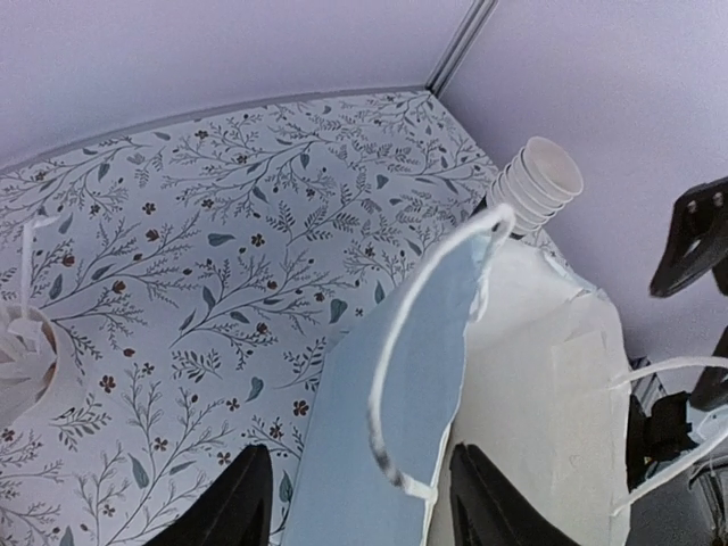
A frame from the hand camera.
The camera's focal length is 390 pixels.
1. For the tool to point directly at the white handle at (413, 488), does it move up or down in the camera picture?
Down.
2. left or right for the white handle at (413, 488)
Right.
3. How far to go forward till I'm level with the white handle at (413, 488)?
1.2 cm.
